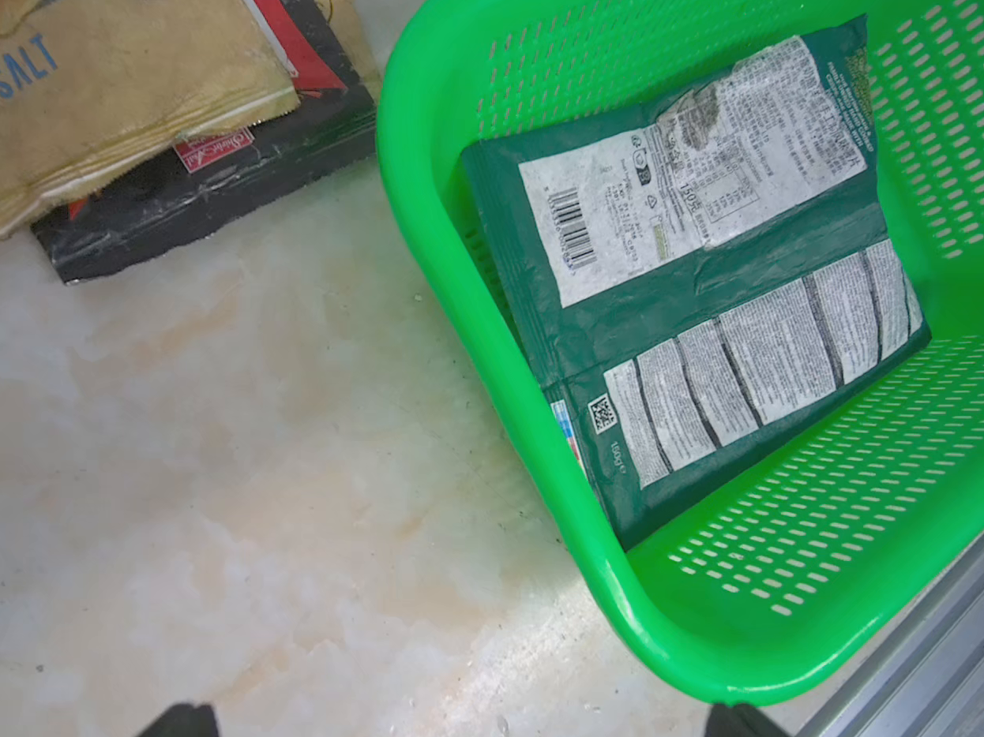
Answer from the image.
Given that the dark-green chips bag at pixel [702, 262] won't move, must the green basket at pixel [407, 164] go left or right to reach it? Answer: right
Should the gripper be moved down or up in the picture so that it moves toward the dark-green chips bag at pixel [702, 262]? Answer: up
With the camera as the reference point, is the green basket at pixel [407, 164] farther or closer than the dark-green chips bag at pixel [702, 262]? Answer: closer
